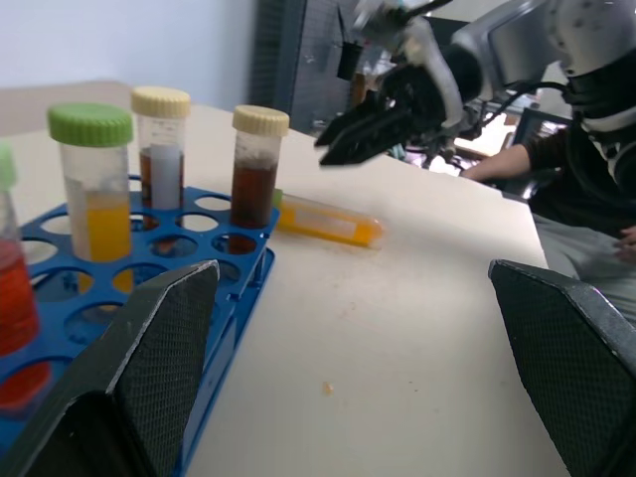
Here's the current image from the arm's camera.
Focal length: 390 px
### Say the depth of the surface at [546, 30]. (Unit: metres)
The surface at [546, 30] lies at roughly 0.283 m from the camera.

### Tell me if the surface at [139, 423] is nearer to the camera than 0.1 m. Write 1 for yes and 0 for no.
1

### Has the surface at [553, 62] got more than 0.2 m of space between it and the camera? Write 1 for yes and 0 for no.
1

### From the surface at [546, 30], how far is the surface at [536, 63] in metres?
The vector from the surface at [546, 30] to the surface at [536, 63] has a length of 0.022 m.

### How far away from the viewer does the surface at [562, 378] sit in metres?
Along the camera's viewing axis, the surface at [562, 378] is 0.071 m out.

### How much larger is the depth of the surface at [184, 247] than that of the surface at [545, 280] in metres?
Seen from the camera, the surface at [184, 247] lies further off than the surface at [545, 280] by about 0.159 m.

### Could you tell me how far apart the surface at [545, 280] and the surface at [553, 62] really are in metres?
The real-world distance between the surface at [545, 280] and the surface at [553, 62] is approximately 0.297 m.

